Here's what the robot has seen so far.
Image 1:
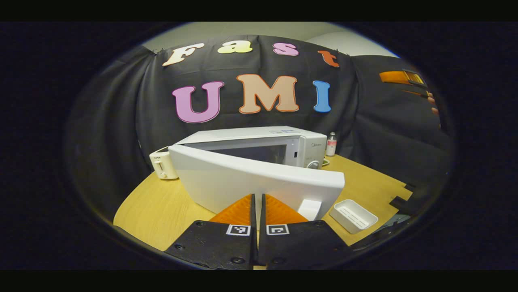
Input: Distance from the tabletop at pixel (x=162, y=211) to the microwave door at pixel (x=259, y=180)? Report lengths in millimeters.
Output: about 383 millimeters
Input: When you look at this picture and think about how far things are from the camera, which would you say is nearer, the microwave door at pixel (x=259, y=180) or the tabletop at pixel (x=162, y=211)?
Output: the microwave door
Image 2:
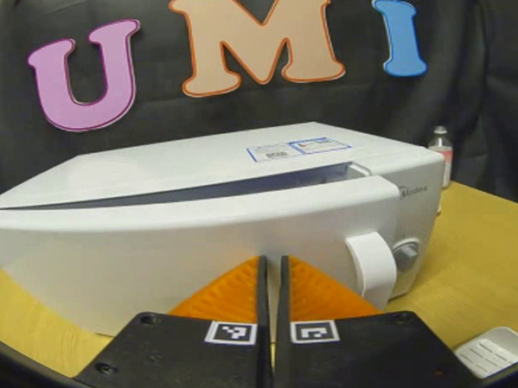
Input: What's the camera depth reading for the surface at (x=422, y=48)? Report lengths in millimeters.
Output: about 551 millimeters
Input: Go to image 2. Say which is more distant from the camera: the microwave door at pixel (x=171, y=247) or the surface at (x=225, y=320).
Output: the microwave door at pixel (x=171, y=247)
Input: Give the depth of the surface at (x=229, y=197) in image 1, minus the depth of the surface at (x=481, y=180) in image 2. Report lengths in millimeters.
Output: -559 millimeters
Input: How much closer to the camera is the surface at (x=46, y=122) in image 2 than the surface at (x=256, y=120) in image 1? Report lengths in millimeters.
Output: 229 millimeters
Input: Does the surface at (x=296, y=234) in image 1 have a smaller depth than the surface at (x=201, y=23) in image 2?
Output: yep
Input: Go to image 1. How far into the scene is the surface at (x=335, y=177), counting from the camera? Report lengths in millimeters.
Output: about 125 millimeters
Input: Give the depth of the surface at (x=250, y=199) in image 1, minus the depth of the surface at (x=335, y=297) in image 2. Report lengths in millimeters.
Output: 24 millimeters
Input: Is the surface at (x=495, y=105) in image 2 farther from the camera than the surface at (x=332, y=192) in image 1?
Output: yep
